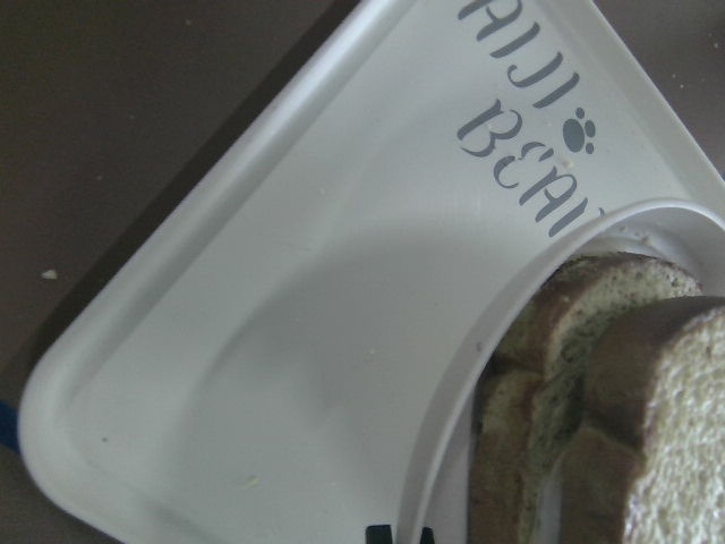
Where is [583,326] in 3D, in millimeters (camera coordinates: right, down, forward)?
(65, 15, 156)

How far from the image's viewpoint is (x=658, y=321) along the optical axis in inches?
6.15

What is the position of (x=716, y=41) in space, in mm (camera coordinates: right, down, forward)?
(191, -127, 283)

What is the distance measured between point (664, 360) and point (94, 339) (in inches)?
6.67

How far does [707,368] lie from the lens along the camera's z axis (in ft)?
0.504

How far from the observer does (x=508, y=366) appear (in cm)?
15.8

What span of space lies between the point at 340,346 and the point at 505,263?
83 millimetres

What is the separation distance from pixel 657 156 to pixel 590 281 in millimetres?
148

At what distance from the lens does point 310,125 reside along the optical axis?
0.194 meters

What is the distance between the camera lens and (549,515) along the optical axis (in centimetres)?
15.3

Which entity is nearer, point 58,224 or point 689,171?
point 58,224

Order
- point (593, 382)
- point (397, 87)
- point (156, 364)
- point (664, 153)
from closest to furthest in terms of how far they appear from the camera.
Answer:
point (593, 382) < point (156, 364) < point (397, 87) < point (664, 153)

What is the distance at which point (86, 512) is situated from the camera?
16.1 centimetres

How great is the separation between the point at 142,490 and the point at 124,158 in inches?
4.28

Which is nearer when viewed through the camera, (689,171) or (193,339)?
(193,339)

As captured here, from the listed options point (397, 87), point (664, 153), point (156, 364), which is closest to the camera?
point (156, 364)

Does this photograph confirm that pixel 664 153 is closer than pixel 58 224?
No

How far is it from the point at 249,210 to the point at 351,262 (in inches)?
1.69

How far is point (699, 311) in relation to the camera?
0.159 m

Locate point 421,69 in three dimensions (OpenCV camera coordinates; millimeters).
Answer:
(24, -83, 212)

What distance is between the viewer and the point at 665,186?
268 mm

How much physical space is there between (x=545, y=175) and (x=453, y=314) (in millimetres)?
78

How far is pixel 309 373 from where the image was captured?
0.196 metres
